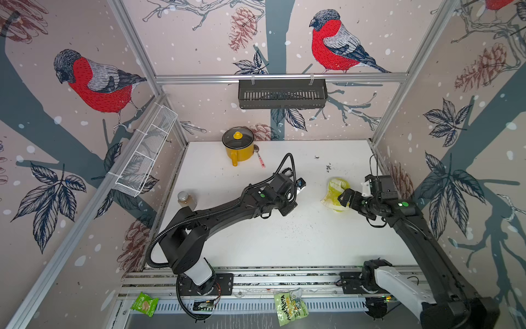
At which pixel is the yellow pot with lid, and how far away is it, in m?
(237, 141), 1.087 m
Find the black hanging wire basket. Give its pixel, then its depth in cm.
(311, 93), 95.7 cm
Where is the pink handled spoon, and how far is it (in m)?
(256, 148), 1.187 m
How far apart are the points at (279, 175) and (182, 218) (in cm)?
31.6
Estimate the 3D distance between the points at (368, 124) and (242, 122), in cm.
74.8
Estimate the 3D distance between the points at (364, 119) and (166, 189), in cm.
118.2
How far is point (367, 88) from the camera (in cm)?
100.3
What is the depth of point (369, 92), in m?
1.028
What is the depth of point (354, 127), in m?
1.212
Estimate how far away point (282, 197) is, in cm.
71.6
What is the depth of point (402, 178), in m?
1.004
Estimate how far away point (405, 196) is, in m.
0.996
